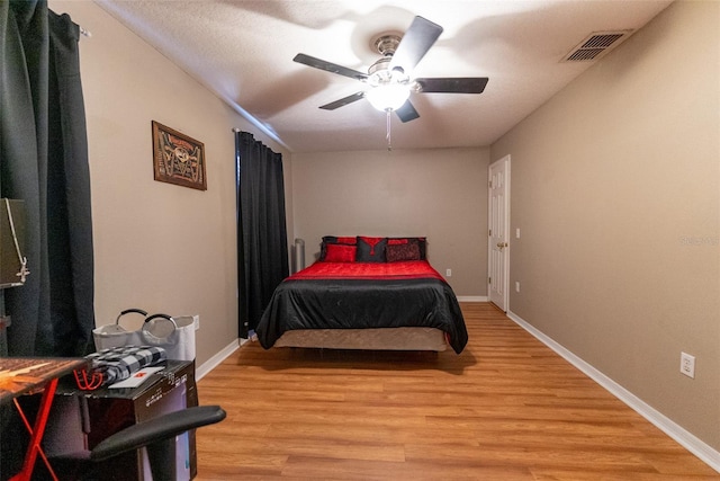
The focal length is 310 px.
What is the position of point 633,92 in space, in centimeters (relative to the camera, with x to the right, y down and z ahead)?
(167, -90, 189)

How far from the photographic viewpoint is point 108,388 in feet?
3.77

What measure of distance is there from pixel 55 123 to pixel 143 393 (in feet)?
4.00

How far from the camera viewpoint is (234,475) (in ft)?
4.69

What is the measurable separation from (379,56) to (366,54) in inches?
3.7

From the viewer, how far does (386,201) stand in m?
4.69

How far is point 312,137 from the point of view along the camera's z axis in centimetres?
396

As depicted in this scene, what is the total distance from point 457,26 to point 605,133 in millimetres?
1265

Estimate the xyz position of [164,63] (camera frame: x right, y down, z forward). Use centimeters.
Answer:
(-129, -117, 206)

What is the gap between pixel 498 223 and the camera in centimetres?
412

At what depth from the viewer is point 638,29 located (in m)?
1.84

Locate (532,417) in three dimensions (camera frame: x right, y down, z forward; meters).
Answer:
(1.01, 1.03, 1.81)

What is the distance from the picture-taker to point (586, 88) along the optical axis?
2.31 meters

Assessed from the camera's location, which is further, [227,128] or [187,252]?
[227,128]

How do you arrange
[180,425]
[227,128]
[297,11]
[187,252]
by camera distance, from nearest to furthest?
1. [180,425]
2. [297,11]
3. [187,252]
4. [227,128]

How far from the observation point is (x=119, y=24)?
174cm

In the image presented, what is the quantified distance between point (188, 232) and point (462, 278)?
12.1 feet

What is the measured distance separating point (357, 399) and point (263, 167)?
2.45 metres

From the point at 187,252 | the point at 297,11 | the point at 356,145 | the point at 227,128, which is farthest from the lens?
the point at 356,145

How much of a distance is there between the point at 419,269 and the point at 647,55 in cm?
225

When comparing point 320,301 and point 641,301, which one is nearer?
point 641,301

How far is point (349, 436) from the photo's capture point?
168 centimetres
